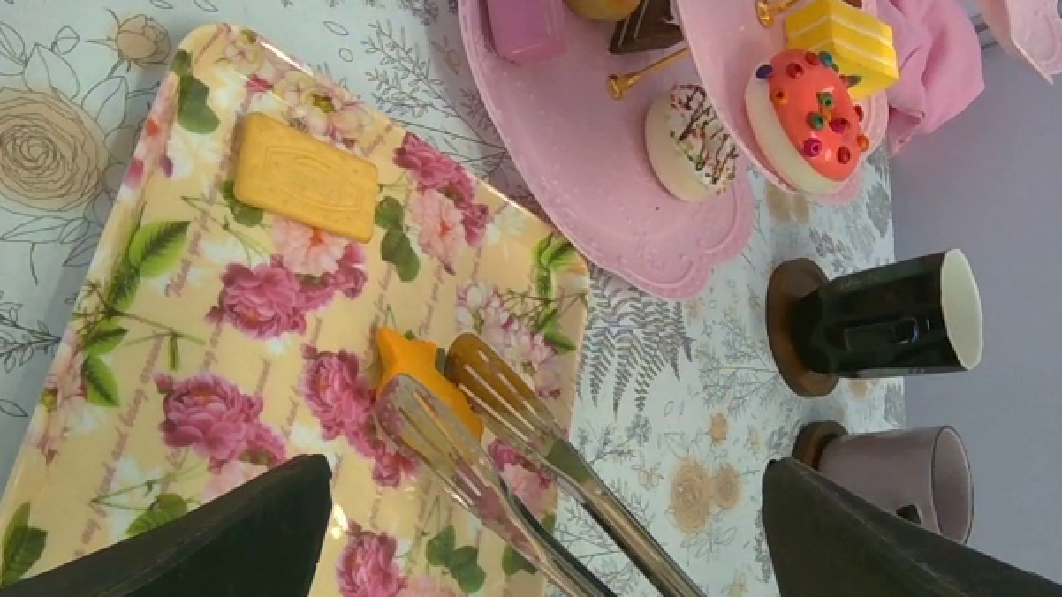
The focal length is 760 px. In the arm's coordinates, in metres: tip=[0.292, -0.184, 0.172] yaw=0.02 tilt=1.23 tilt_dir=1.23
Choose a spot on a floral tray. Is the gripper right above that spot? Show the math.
Floral tray: at (214, 373)
Going straight down, the gripper lands at: (213, 498)
Gap right in the image ≈ -0.005 m
Gap up in the image ≈ 0.042 m
Image right, in the arm's axes = (cos(yaw), sin(yaw)) = (cos(0.02), sin(0.02)) = (1.000, 0.020)
Image up, in the arm's axes = (-sin(yaw), cos(yaw)) = (-0.020, 1.000)
Move = gap right × image right + gap up × image up = -0.005 × (1.000, 0.020) + 0.042 × (-0.020, 1.000) = (-0.006, 0.042) m
Goal = tip + move = (0.292, -0.184) + (-0.006, 0.042) = (0.286, -0.142) m
Distance to move = √((-0.006)² + 0.042²) = 0.042 m
Lined up (within 0.02 m)? 0.042 ≥ 0.02, so no
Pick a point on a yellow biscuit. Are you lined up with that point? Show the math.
Yellow biscuit: at (308, 182)
Going straight down, the gripper lands at: (213, 498)
Gap right in the image ≈ 0.018 m
Gap up in the image ≈ 0.119 m
Image right, in the arm's axes = (cos(yaw), sin(yaw)) = (cos(0.02), sin(0.02)) = (1.000, 0.020)
Image up, in the arm's axes = (-sin(yaw), cos(yaw)) = (-0.020, 1.000)
Move = gap right × image right + gap up × image up = 0.018 × (1.000, 0.020) + 0.119 × (-0.020, 1.000) = (0.016, 0.119) m
Goal = tip + move = (0.292, -0.184) + (0.016, 0.119) = (0.308, -0.065) m
Distance to move = √(0.016² + 0.119²) = 0.120 m
Lined up (within 0.02 m)? 0.120 ≥ 0.02, so no
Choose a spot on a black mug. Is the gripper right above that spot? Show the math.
Black mug: at (884, 324)
Going straight down, the gripper lands at: (213, 498)
Gap right in the image ≈ 0.395 m
Gap up in the image ≈ 0.127 m
Image right, in the arm's axes = (cos(yaw), sin(yaw)) = (cos(0.02), sin(0.02)) = (1.000, 0.020)
Image up, in the arm's axes = (-sin(yaw), cos(yaw)) = (-0.020, 1.000)
Move = gap right × image right + gap up × image up = 0.395 × (1.000, 0.020) + 0.127 × (-0.020, 1.000) = (0.392, 0.135) m
Goal = tip + move = (0.292, -0.184) + (0.392, 0.135) = (0.684, -0.049) m
Distance to move = √(0.392² + 0.135²) = 0.415 m
Lined up (within 0.02 m)? 0.415 ≥ 0.02, so no
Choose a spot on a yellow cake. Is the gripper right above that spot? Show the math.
Yellow cake: at (833, 29)
Going straight down, the gripper lands at: (213, 498)
Gap right in the image ≈ 0.222 m
Gap up in the image ≈ 0.232 m
Image right, in the arm's axes = (cos(yaw), sin(yaw)) = (cos(0.02), sin(0.02)) = (1.000, 0.020)
Image up, in the arm's axes = (-sin(yaw), cos(yaw)) = (-0.020, 1.000)
Move = gap right × image right + gap up × image up = 0.222 × (1.000, 0.020) + 0.232 × (-0.020, 1.000) = (0.217, 0.236) m
Goal = tip + move = (0.292, -0.184) + (0.217, 0.236) = (0.509, 0.052) m
Distance to move = √(0.217² + 0.236²) = 0.321 m
Lined up (within 0.02 m)? 0.321 ≥ 0.02, so no
